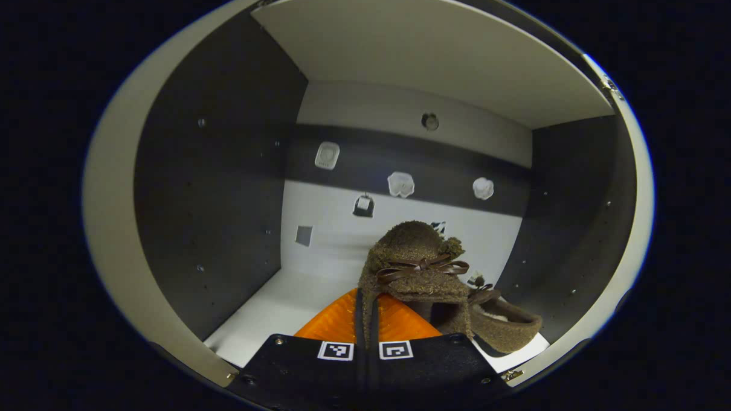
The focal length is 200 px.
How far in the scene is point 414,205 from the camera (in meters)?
0.318

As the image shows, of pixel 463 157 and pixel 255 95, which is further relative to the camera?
pixel 463 157

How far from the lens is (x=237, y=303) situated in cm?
19.8

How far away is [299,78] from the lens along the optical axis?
9.49 inches

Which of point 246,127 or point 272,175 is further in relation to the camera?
point 272,175

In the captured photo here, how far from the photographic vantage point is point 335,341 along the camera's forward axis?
0.069m

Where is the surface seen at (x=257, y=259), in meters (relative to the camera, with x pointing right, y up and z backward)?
(-0.171, -0.096, -0.260)

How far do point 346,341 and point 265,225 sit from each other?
10.27 inches

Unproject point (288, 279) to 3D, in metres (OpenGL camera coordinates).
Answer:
(-0.149, -0.164, -0.328)

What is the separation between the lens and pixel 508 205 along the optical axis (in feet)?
1.005

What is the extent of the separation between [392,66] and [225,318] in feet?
1.547

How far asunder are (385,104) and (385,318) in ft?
1.082

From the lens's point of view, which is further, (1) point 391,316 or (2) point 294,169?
(2) point 294,169

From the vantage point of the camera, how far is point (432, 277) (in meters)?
0.124

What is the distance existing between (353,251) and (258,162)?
0.761 ft

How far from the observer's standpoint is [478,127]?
0.282 m

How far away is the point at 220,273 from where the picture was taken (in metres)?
0.168
